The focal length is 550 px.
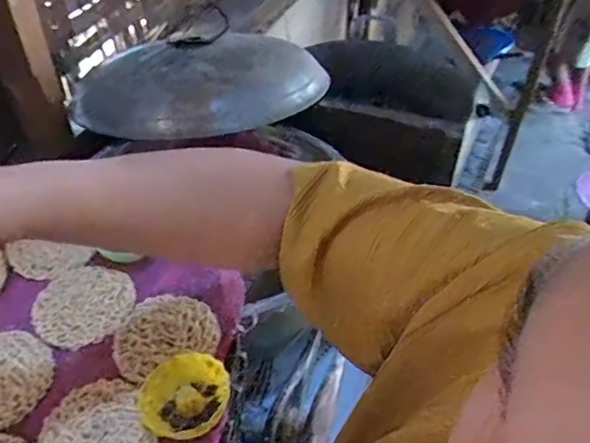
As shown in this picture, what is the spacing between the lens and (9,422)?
38.7 centimetres

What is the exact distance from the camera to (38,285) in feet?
1.561

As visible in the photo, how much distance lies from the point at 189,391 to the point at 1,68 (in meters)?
0.629

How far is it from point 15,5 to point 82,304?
19.30 inches

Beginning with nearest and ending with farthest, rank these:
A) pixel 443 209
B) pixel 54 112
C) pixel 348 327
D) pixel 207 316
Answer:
pixel 443 209
pixel 348 327
pixel 207 316
pixel 54 112

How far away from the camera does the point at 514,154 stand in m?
1.874

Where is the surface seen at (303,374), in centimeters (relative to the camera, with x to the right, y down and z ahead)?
(1.1, 18.8, 67.0)

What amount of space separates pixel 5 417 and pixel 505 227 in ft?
1.172

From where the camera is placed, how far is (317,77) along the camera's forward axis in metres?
0.961

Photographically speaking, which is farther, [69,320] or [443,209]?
[69,320]

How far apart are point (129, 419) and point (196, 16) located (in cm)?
123.8

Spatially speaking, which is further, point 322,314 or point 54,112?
point 54,112

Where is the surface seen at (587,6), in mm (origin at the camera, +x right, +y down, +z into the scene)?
(908, -668, 1702)

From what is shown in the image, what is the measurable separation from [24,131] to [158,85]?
22.1cm

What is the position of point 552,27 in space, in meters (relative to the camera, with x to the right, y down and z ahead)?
(0.781, -0.589, 1.664)

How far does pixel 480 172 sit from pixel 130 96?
116.4cm

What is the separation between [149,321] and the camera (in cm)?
44.1

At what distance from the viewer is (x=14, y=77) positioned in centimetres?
80.1

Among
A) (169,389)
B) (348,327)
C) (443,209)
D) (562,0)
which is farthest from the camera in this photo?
(562,0)

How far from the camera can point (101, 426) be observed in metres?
0.379

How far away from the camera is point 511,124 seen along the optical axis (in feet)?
5.634

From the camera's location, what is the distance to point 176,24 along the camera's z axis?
1323mm

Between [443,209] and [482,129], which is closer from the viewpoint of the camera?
[443,209]
